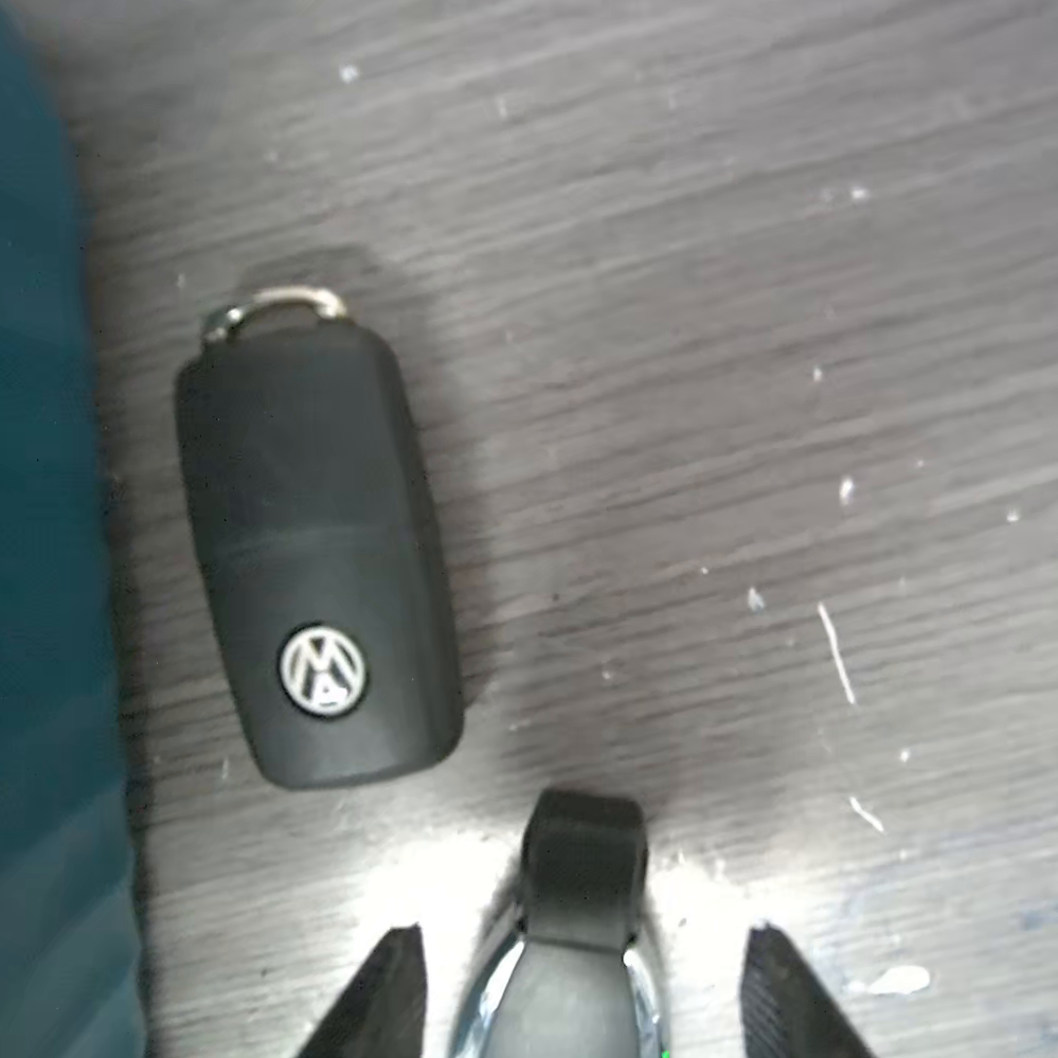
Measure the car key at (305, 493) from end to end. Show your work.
Real span ≈ 7.1 cm
Edges: (257, 293), (374, 780)
Apparent span = sqrt((374 - 257)^2 + (780 - 293)^2) = 501 px
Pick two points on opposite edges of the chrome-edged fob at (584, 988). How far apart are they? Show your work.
Real span ≈ 2.9 cm
Edges: (469, 988), (658, 988)
Apparent span = 658 - 469 = 189 px
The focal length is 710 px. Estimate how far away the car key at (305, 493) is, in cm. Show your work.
Depth = focal length * real span / apparent span = 710 * 7.1 / 501 = 10.1 cm
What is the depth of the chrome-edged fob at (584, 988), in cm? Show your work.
Depth = focal length * real span / apparent span = 710 * 2.9 / 189 = 10.9 cm
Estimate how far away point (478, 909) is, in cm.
12.5
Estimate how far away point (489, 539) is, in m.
0.116
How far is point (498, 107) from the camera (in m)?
0.107
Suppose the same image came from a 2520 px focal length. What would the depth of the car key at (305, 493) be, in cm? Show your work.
Depth = focal length * real span / apparent span = 2520 * 7.1 / 501 = 35.7 cm
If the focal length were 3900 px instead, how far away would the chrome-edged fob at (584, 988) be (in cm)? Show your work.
Depth = focal length * real span / apparent span = 3900 * 2.9 / 189 = 59.8 cm
